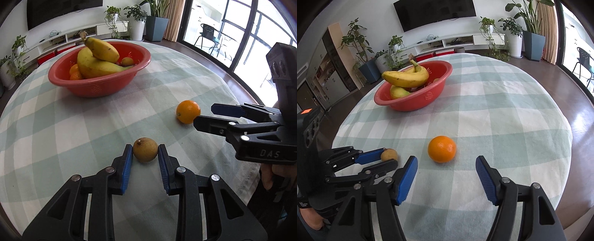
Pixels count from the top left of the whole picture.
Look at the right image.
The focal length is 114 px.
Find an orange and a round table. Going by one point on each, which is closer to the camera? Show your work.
Orange: at (442, 148), depth ≈ 13.7 cm
Round table: at (510, 104), depth ≈ 19.0 cm
Comparison: 13.7 < 19.0
Closer: orange
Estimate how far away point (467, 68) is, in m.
0.321
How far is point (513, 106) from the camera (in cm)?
18.6
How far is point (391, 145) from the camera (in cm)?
19.6
